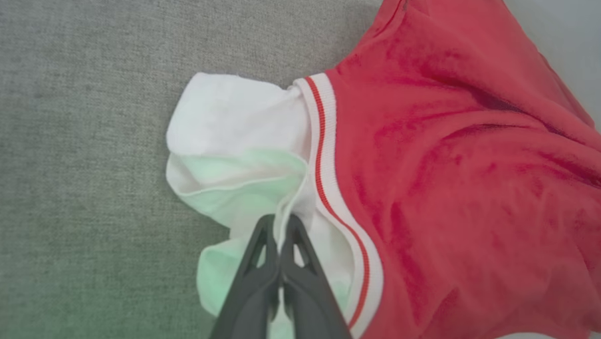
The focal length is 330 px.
### distance from camera to the white sleeve @ x=233, y=138? (Unit: inches) A rough figure will do.
5 in

### For this image, determine the depth of the point at x=466, y=215. (Unit: inches) A rough figure will do.
8 in

### Depth to the point at x=339, y=78, please. (Unit: inches) A rough figure will do.
7 in

### Now determine: the point at x=262, y=89 or the point at x=594, y=270, which is farther from the camera?
the point at x=594, y=270

